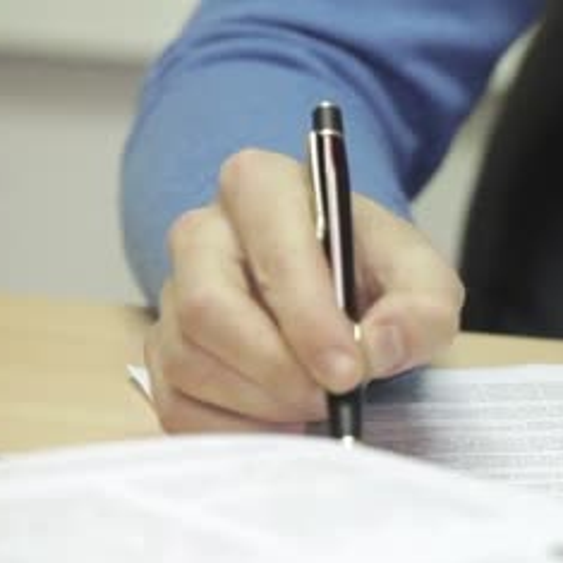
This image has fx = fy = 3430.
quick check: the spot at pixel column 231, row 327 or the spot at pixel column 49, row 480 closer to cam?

Of the spot at pixel column 49, row 480 and the spot at pixel column 231, row 327, the one nearer the lens is the spot at pixel column 49, row 480.

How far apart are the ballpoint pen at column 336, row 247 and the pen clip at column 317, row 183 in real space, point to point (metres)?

The ballpoint pen at column 336, row 247 and the pen clip at column 317, row 183 are 0.04 meters apart.

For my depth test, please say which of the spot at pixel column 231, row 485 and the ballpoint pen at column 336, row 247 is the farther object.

Of the spot at pixel column 231, row 485 and the ballpoint pen at column 336, row 247, the more distant from the viewpoint is the ballpoint pen at column 336, row 247.

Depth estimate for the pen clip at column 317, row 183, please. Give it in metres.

The estimated depth of the pen clip at column 317, row 183 from the camera is 1.37 meters.

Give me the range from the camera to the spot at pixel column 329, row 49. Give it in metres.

As far as I can tell, the spot at pixel column 329, row 49 is 1.75 meters from the camera.

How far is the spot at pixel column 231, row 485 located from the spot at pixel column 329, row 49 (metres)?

A straight line from the spot at pixel column 231, row 485 to the spot at pixel column 329, row 49 would be 0.71 meters long.

